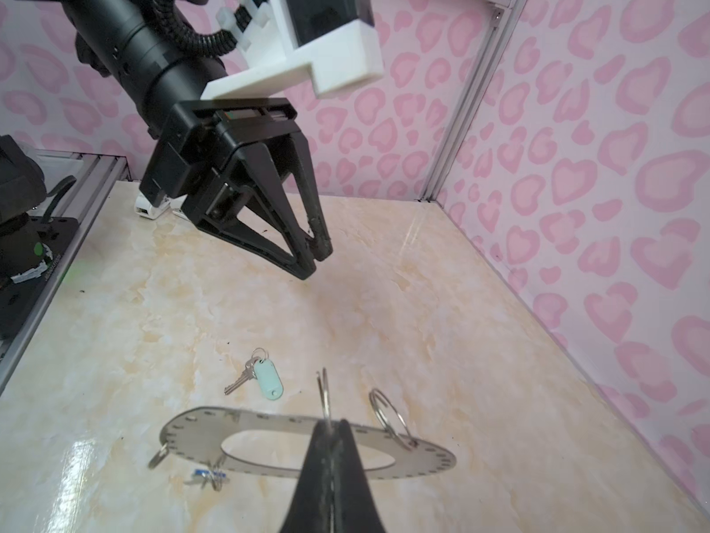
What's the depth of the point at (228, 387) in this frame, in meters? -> 0.313m
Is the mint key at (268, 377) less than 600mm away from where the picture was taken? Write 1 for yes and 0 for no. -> 1
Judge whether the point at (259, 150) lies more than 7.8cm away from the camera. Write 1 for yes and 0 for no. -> 1
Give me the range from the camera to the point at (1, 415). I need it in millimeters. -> 239mm
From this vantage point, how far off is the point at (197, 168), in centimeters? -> 15.6cm
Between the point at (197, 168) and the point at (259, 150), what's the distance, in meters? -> 0.035m
